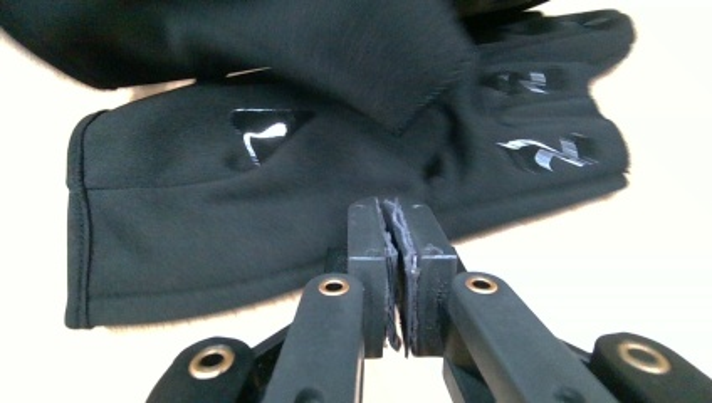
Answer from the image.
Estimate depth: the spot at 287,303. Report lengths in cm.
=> 11.4
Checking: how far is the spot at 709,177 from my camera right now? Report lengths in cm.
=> 13.9
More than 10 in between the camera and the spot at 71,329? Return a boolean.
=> False
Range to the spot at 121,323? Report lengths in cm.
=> 10.6
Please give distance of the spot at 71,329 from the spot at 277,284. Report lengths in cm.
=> 6.4
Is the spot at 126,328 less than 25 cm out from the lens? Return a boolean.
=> True
